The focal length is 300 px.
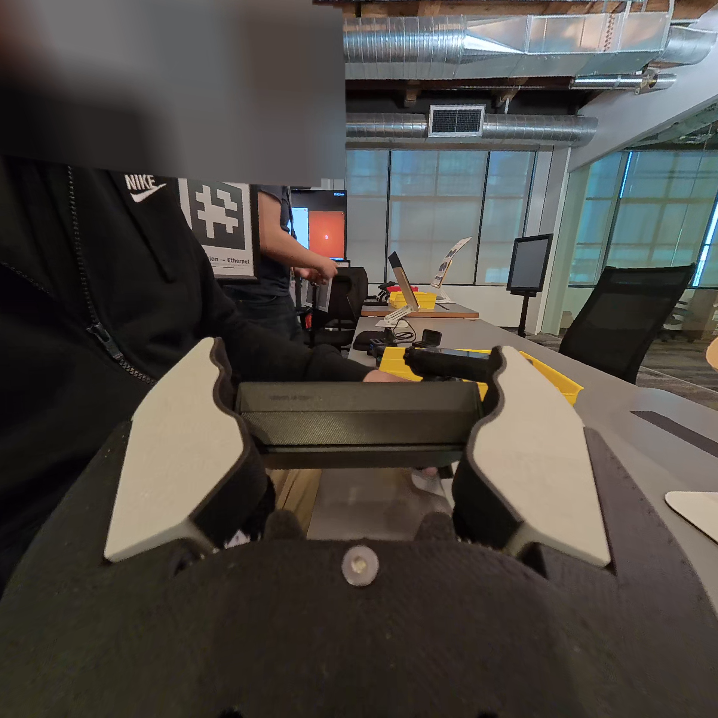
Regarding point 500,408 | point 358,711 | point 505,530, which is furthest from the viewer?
point 500,408

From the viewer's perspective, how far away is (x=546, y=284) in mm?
4720

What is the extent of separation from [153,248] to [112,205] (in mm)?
43

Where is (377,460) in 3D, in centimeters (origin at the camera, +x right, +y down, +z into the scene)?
(0.6, 3.2, 9.4)

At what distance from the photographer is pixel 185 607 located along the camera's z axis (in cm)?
4.4

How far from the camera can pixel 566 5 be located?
2.61 metres

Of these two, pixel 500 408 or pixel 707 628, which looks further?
pixel 500 408

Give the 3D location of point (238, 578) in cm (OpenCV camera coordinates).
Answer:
(-1.9, 3.5, 4.7)

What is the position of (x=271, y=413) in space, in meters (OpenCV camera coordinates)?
(-0.026, 0.016, 0.090)

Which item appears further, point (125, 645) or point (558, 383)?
point (558, 383)

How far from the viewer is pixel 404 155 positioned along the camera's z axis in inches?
183.24

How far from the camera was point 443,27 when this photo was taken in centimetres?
246.7

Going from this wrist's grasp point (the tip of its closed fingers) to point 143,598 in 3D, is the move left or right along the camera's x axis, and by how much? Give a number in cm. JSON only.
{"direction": "left", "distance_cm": 3.5}

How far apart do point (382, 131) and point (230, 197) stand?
4127 mm

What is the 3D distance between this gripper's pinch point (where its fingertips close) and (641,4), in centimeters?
450.3

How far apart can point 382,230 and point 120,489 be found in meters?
5.34

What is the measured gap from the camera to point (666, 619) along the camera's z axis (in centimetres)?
4.7

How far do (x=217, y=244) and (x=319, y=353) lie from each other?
530 mm

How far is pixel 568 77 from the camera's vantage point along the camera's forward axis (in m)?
3.37

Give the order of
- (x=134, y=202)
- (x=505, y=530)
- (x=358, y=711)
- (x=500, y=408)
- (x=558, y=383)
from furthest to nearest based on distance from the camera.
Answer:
(x=558, y=383) → (x=134, y=202) → (x=500, y=408) → (x=505, y=530) → (x=358, y=711)

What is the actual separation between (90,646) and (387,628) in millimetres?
43

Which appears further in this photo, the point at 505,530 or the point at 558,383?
the point at 558,383

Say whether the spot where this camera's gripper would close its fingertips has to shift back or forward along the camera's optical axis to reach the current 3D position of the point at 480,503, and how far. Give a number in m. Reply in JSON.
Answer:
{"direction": "back", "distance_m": 0.075}

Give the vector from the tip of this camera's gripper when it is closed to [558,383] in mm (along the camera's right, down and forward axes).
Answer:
(311, 48, 327)

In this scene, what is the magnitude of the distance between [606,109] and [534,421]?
220.17 inches

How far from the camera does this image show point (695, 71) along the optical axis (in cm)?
269.7

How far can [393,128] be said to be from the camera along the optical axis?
3.90m
